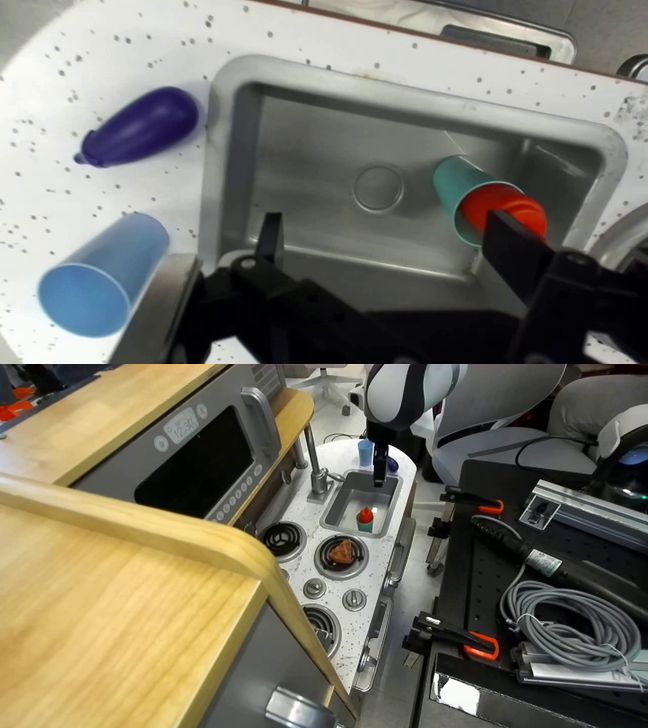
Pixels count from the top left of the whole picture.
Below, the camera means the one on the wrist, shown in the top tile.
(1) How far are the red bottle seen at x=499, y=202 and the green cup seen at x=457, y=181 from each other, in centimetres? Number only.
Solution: 4.2
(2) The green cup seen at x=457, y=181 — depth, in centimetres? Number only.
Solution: 25.1
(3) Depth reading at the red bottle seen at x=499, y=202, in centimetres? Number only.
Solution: 21.2
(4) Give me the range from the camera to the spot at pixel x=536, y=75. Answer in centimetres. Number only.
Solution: 20.4
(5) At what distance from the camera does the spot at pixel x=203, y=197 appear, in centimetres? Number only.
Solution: 24.1
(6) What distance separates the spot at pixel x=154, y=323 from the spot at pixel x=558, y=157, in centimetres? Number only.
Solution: 25.8
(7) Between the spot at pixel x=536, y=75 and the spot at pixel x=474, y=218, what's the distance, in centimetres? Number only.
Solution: 8.7
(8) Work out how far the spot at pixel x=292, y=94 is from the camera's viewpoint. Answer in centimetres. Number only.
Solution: 27.7
